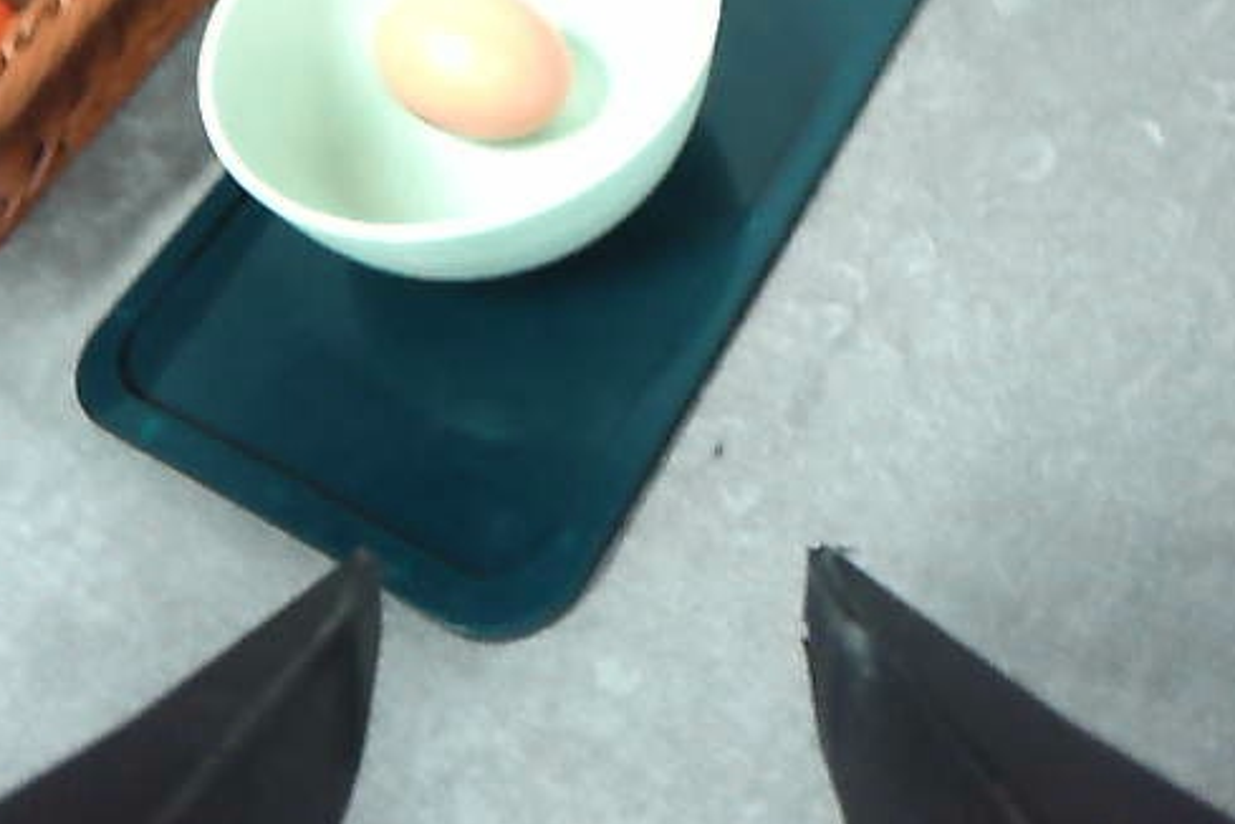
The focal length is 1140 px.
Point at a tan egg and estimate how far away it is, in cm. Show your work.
Pixel: (478, 59)
Edge pixels: (381, 13), (564, 105)
Span in the image = √((564 - 381)² + (105 - 13)²) = 205 px
Real span ≈ 5.6 cm
Depth = focal length · real span / span in the image = 1140 · 5.6 / 205 = 31.1 cm
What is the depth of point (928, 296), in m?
0.29
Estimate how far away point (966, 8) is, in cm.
33.8
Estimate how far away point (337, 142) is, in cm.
31.3
